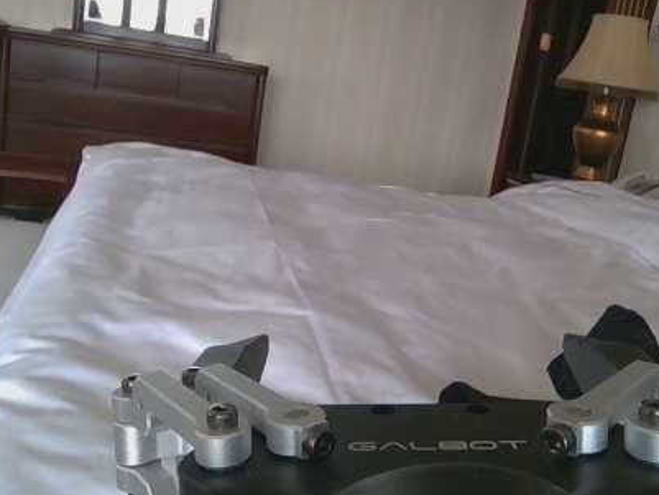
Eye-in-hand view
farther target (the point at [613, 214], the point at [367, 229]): The point at [613, 214].
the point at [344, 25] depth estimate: 11.9 feet.
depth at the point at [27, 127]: 9.7 feet.
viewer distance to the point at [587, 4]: 11.9 feet.
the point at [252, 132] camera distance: 10.5 feet.
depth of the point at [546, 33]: 12.3 feet.
